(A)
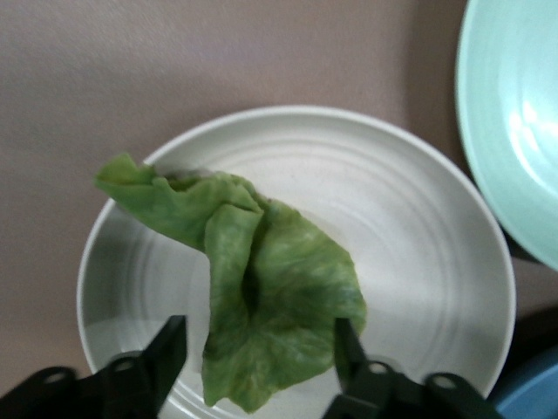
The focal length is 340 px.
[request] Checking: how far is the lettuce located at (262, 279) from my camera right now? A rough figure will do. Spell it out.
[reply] one hundred fifty millimetres
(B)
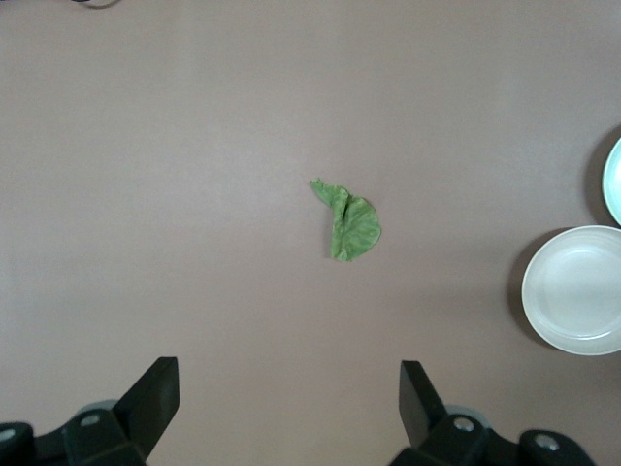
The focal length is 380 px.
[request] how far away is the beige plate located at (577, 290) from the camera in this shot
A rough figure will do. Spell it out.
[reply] five hundred seventy-four millimetres
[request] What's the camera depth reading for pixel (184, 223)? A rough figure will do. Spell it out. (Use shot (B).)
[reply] six hundred forty-nine millimetres
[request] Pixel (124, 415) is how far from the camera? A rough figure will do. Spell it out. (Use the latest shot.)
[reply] one hundred thirteen millimetres
